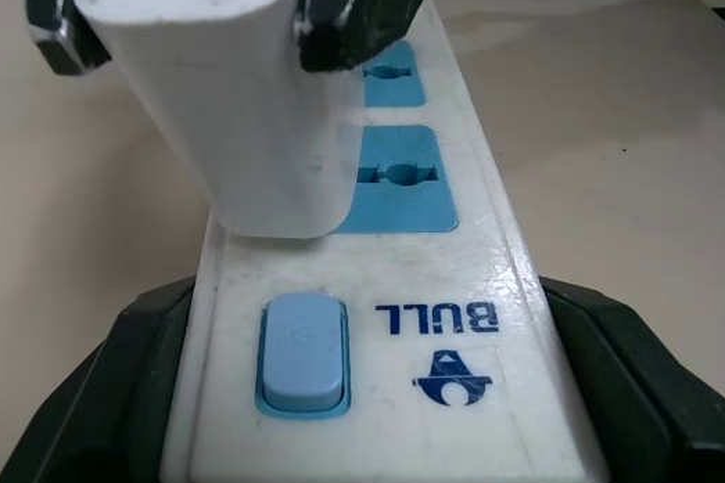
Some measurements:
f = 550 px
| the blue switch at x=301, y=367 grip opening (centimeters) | 1.2 |
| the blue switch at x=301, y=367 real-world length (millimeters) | 18 |
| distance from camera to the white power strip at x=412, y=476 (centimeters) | 6.6 |
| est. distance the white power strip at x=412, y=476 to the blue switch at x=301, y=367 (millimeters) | 19 |
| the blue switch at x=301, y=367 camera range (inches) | 2.9 |
